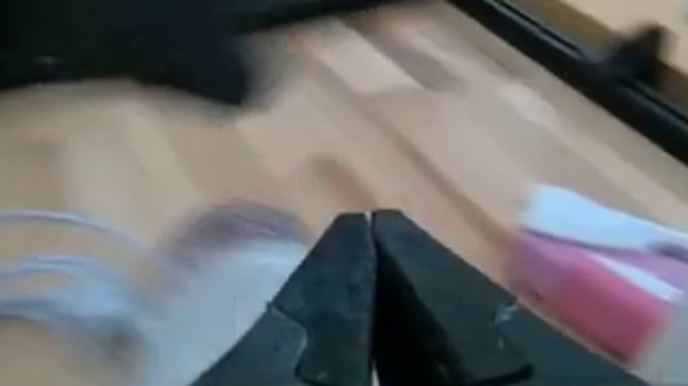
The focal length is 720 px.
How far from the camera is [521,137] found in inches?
17.17

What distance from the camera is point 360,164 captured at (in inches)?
15.88

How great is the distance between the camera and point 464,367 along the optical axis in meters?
0.064

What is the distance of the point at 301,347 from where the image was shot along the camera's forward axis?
0.218 feet

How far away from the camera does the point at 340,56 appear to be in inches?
19.10

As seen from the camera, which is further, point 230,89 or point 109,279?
point 109,279

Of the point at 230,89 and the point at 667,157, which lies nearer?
the point at 230,89

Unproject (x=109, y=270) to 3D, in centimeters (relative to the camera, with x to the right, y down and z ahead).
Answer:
(-10.9, 3.5, 32.9)

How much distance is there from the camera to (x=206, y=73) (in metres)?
0.124

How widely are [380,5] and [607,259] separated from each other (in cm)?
29.3

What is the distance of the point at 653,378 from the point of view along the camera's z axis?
21.9cm

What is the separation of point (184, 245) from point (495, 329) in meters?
0.289

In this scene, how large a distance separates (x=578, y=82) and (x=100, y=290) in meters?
0.330

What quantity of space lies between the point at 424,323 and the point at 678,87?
497 mm

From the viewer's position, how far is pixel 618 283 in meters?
0.316

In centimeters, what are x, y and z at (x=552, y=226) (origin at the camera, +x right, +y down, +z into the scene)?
(9.4, 1.4, 33.3)

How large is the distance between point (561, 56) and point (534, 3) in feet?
0.430

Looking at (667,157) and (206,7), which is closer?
(206,7)

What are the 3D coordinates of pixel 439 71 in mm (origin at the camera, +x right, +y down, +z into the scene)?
(64, -83, 482)

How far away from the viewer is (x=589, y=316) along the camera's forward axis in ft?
1.061

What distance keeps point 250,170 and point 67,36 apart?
0.862 ft

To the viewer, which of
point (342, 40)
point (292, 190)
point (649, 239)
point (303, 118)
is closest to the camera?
point (649, 239)

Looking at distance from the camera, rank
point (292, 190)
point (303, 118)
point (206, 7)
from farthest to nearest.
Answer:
point (303, 118) > point (292, 190) > point (206, 7)
